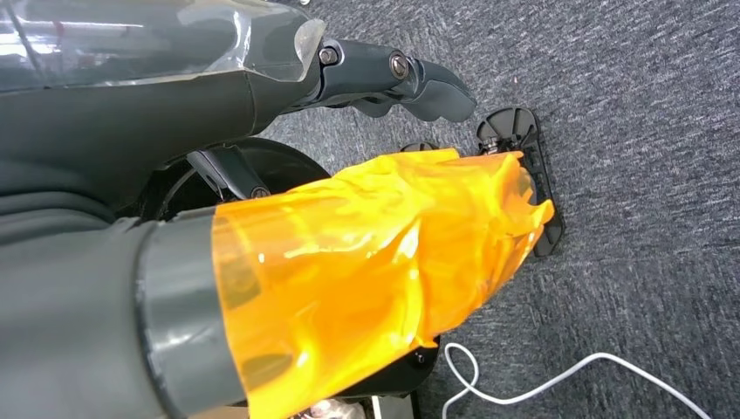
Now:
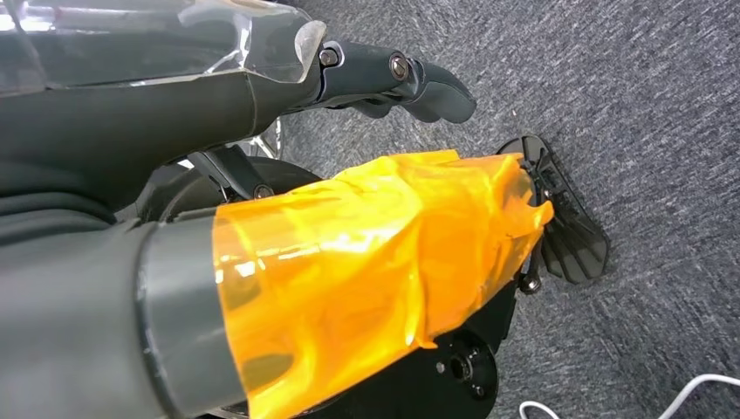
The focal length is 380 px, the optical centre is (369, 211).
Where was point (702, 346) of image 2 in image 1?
[609, 331]
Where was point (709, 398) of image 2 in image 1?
[598, 370]
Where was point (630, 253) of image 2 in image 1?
[579, 243]
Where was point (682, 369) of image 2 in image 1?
[587, 345]
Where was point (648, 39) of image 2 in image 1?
[668, 42]
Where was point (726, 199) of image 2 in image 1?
[675, 217]
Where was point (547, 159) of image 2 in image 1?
[533, 137]
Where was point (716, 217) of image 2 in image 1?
[661, 230]
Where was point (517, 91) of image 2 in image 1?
[525, 57]
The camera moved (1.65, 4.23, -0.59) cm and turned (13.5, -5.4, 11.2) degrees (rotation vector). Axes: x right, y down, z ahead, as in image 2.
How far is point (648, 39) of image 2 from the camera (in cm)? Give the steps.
In image 1: (668, 42)
Lens distortion: small
Without the rotation = (668, 42) rotated by (-13.5, 5.4, -11.2) degrees = (668, 76)
Parallax in y = 76 − 39 = 37 px
Pixels from centre = 76 − 211 = -135 px
Depth = (focal length × move down − pixels from centre × move ahead) ÷ parallax = (380 × 4.23 − (-135) × (-0.59)) ÷ 37 = (1607.4 − 79.65) ÷ 37 = 1527.75 ÷ 37 = 41.3 cm
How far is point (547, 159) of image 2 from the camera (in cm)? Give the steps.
In image 1: (533, 137)
Lens distortion: small
Without the rotation = (533, 137) rotated by (-13.5, 5.4, -11.2) degrees = (563, 191)
Parallax in y = 191 − 159 = 32 px
Pixels from centre = 191 − 211 = -20 px
Depth = (focal length × move down − pixels from centre × move ahead) ÷ parallax = (380 × 4.23 − (-20) × (-0.59)) ÷ 32 = (1607.4 − 11.8) ÷ 32 = 1595.6 ÷ 32 = 49.9 cm
